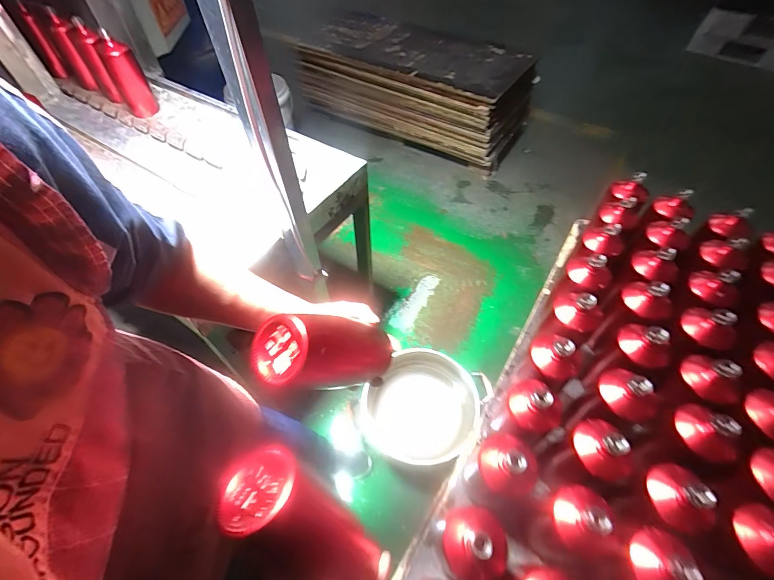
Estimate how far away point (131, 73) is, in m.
0.993
